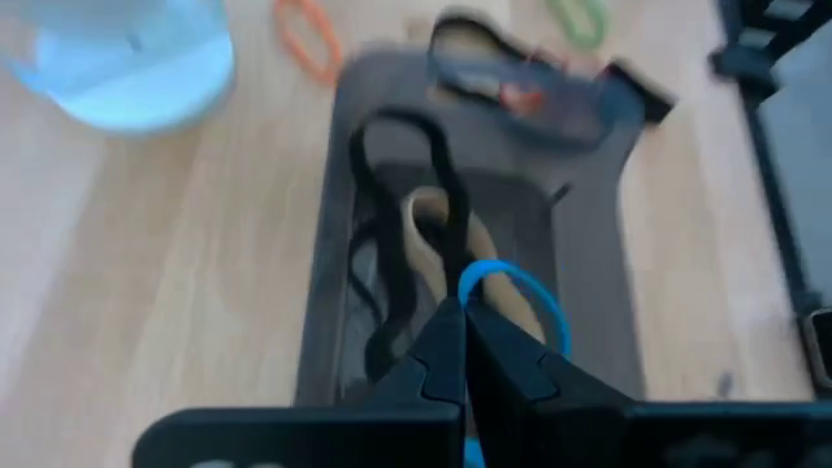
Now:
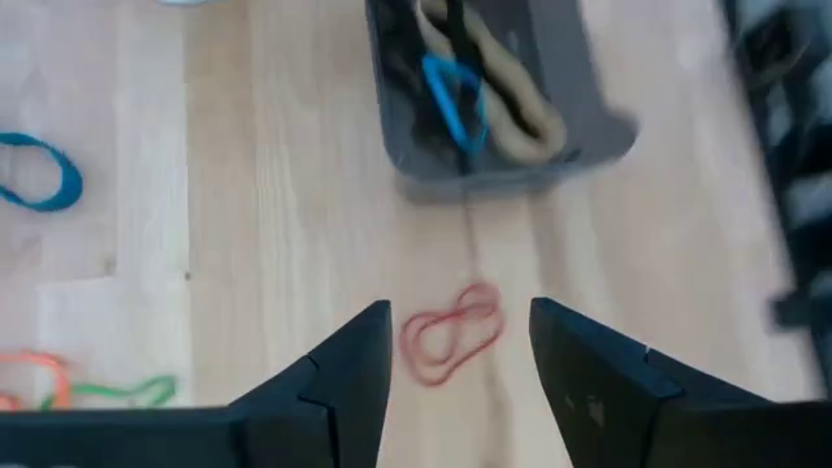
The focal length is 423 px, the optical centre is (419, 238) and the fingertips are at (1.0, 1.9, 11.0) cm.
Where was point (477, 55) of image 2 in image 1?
[478, 289]
